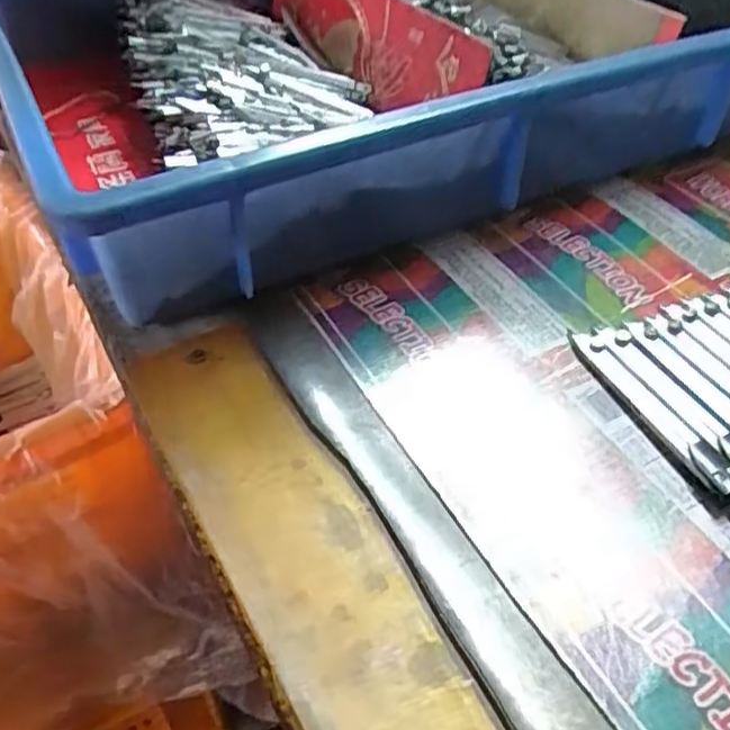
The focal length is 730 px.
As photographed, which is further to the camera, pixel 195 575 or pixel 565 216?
pixel 195 575

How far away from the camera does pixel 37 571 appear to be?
0.50m

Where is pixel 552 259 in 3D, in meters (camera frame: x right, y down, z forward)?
(0.096, -0.054, 0.368)

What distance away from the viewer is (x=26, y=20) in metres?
0.47

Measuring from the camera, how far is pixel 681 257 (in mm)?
370

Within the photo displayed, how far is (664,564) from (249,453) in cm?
15.5

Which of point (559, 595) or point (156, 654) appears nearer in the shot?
point (559, 595)

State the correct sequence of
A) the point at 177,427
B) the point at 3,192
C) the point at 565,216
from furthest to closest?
the point at 3,192 > the point at 565,216 > the point at 177,427

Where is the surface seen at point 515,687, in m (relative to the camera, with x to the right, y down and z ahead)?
(0.045, 0.096, 0.218)

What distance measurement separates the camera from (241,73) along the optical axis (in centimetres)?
39.5

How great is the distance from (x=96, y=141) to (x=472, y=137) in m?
0.24

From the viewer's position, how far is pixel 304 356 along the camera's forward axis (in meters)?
0.32

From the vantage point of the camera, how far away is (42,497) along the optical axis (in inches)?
18.17

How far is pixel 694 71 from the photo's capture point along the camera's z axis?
377 mm

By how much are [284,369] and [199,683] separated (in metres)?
0.39

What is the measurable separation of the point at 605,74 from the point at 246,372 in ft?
0.72

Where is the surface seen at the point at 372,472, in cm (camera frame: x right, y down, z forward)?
(0.3, 4.0, 27.4)

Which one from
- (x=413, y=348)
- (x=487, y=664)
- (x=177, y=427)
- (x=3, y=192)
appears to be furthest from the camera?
(x=3, y=192)

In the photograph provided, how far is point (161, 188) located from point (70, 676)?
45.4 centimetres

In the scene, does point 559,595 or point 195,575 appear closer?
point 559,595

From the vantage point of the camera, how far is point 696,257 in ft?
1.21

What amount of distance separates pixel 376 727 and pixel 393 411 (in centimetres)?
12.2

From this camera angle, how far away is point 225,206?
0.29m
